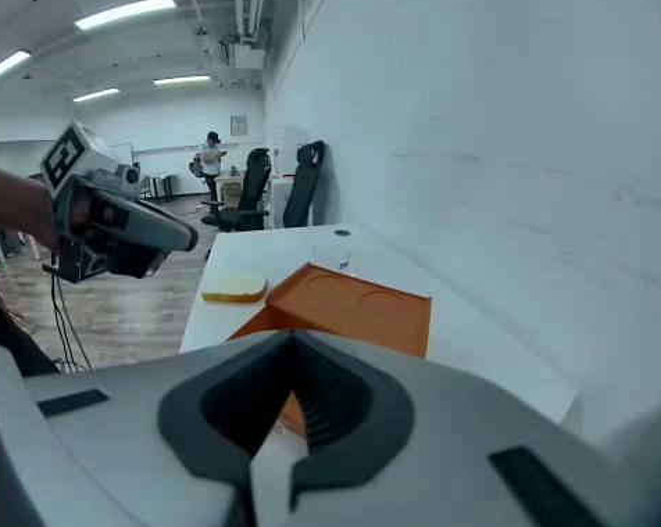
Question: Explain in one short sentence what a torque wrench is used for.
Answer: A torque wrench is used to tighten a bolt or nut to a specific torque.

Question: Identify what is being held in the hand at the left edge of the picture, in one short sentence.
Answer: It is a grey hand-held gripper device with a black-and-white square marker on it.

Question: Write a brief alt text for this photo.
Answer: Gripper's view of an orange container on a white table

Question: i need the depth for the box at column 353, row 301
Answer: 35.3 cm

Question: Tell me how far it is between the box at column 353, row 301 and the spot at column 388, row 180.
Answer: 52.7 cm

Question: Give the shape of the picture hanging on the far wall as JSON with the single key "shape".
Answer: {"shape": "rectangle"}

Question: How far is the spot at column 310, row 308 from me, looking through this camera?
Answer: 33.1 cm

